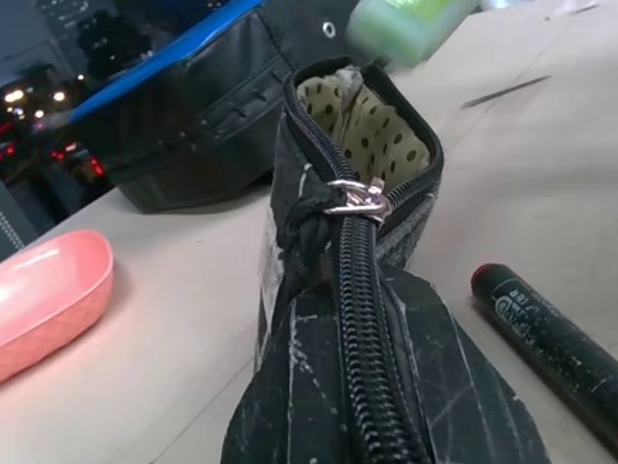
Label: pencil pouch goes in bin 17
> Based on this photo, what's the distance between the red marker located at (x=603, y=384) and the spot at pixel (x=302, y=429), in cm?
About 13.2 cm, straight-line.
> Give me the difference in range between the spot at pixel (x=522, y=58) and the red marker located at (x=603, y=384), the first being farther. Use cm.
Something like 33.5 cm.
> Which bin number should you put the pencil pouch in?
Bin 17
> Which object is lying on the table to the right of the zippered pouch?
A dark marker
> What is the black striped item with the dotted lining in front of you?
A zippered pouch
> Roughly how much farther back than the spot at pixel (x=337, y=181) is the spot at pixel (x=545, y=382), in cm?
The spot at pixel (x=545, y=382) is farther by 8.7 cm.
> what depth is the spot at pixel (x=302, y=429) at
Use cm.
Roughly 5.9 cm from the viewpoint.
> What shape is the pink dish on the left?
It is a shallow dish with rounded, curved sides.
